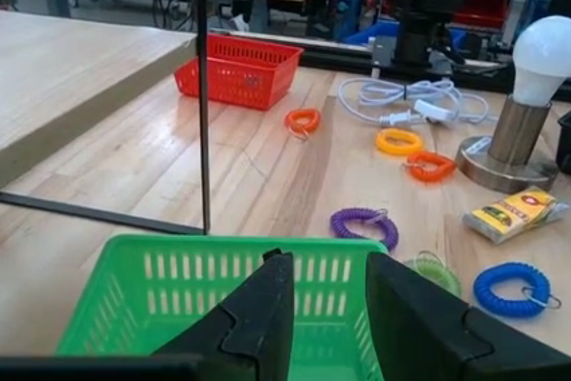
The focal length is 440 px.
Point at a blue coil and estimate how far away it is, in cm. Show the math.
Pixel: (517, 308)
Opposite edges: (473, 290), (550, 290)
Size in pixels = 550 - 473 = 77 px
Real size ~ 5.4 cm
Depth = focal length * real size / size in pixels = 440 * 5.4 / 77 = 30.9 cm
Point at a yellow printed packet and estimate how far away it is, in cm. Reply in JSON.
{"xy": [528, 209], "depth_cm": 36.5}
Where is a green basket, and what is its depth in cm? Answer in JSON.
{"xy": [164, 276], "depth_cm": 24.9}
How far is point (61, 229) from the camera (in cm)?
33.6
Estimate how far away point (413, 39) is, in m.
0.669
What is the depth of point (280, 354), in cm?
8.2
